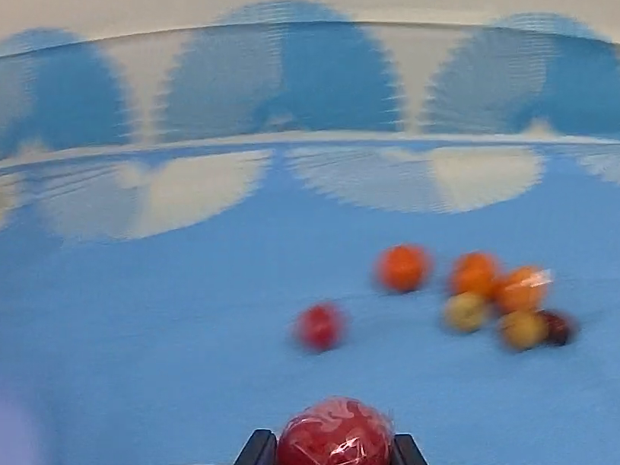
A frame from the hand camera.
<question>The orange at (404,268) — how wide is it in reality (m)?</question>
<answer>0.037 metres</answer>
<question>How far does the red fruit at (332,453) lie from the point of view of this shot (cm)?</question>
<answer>12.8 centimetres</answer>
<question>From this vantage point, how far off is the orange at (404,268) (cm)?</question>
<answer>40.4 centimetres</answer>
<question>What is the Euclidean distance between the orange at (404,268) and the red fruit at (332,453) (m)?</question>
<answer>0.288 metres</answer>
